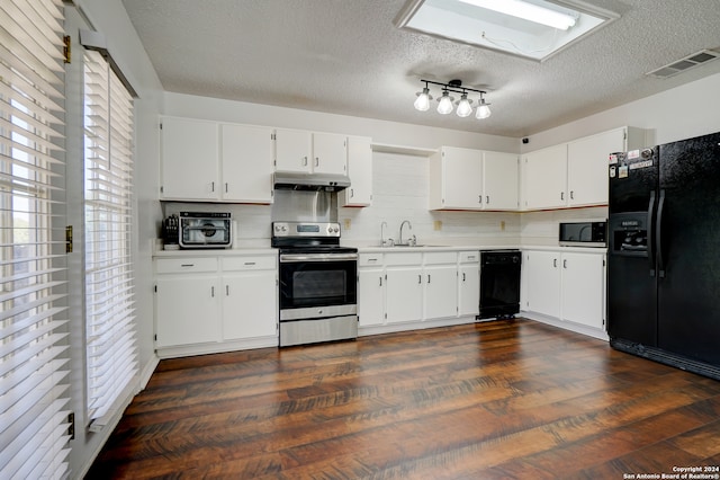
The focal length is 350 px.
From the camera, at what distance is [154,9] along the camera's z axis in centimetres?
223

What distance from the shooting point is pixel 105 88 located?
5.73ft

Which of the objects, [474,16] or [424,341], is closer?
[474,16]

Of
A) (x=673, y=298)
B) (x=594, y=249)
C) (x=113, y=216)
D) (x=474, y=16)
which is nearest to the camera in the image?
(x=113, y=216)

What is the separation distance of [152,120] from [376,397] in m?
2.86

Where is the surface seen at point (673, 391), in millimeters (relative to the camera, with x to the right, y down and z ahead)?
(2166, 1046, 2416)

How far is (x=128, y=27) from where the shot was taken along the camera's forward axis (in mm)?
2312

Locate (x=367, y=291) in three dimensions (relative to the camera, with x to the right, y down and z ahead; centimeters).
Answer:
(8, 54, 371)

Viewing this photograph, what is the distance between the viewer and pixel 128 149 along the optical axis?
6.97ft

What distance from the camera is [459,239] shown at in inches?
193

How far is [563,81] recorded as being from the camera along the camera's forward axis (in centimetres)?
325

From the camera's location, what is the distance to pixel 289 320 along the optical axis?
3.38 meters

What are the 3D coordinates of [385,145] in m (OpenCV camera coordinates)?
(0.31, -1.14, 4.25)

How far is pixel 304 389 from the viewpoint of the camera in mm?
2465

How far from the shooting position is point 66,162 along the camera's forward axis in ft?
4.66

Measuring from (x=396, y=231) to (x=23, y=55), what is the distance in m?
3.80

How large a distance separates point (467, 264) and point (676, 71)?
2.55m

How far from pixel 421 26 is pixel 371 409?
2510 mm

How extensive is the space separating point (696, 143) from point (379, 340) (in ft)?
10.2

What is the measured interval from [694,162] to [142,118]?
168 inches

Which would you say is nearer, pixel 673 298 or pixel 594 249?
pixel 673 298

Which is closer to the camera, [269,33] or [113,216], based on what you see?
[113,216]

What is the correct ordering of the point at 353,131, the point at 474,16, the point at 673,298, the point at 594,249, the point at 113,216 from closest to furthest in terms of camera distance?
the point at 113,216, the point at 474,16, the point at 673,298, the point at 594,249, the point at 353,131
